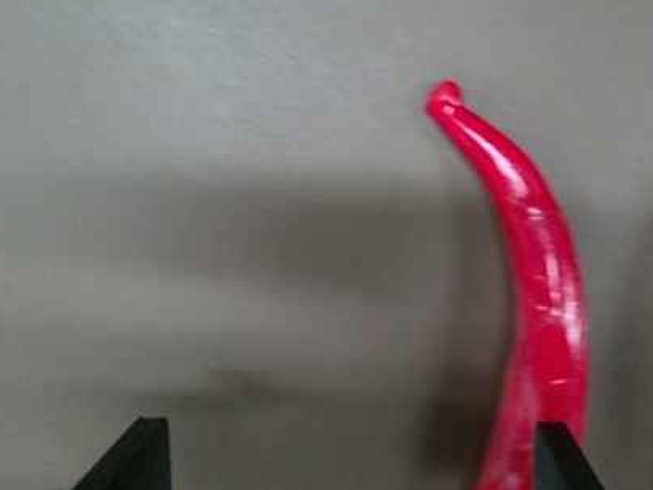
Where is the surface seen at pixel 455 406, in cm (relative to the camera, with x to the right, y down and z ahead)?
(4.4, 5.4, 20.8)

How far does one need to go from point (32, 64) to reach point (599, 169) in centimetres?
17.8

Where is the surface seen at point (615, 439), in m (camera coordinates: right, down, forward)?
(0.102, 0.069, 0.213)

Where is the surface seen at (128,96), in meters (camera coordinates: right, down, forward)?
(-0.059, -0.044, 0.188)

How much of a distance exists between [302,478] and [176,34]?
14.7 cm

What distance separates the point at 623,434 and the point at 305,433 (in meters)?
0.111

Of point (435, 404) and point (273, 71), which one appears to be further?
point (435, 404)

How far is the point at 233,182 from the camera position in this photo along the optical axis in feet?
0.634

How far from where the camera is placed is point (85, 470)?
20.8cm

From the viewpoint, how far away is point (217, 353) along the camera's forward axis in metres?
0.203

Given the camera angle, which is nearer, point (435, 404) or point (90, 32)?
point (90, 32)

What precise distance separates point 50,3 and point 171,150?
5.4cm

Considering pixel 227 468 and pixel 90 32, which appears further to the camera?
pixel 227 468

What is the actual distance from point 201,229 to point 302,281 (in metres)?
0.035

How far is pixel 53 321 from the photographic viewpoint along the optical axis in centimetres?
19.9

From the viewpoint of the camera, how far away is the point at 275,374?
20.5cm

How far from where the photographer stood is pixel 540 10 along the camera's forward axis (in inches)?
7.32

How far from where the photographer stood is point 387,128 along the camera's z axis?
191 mm

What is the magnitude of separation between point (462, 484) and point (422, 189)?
10.3 cm

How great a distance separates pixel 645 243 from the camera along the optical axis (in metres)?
0.200

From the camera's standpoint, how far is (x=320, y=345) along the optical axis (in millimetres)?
203
